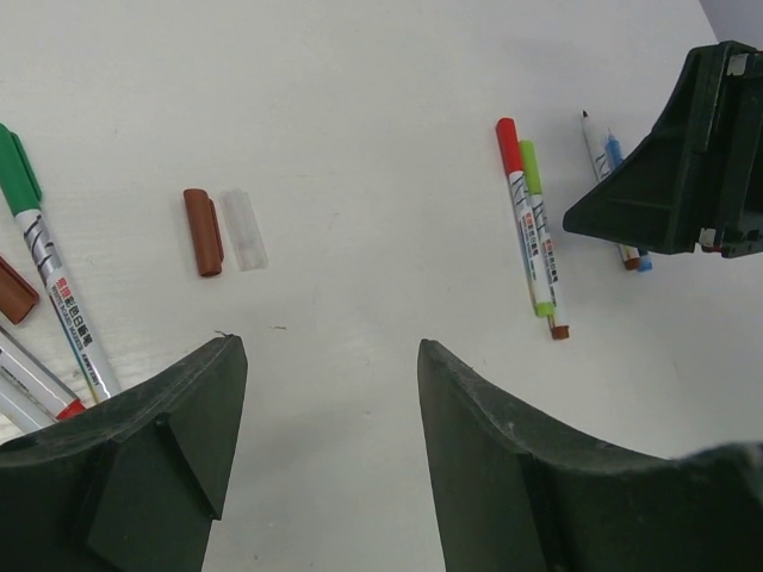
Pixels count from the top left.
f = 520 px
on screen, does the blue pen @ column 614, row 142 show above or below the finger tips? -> The blue pen @ column 614, row 142 appears above the finger tips in the photo.
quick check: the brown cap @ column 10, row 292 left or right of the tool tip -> left
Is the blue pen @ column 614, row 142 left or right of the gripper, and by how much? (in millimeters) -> Probably 220 millimeters to the right.
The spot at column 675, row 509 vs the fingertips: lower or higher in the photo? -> The spot at column 675, row 509 is lower in the photo.
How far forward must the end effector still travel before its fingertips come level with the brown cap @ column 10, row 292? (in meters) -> Around 0.043 meters to go.
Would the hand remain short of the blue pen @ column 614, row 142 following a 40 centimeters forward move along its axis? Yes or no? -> No
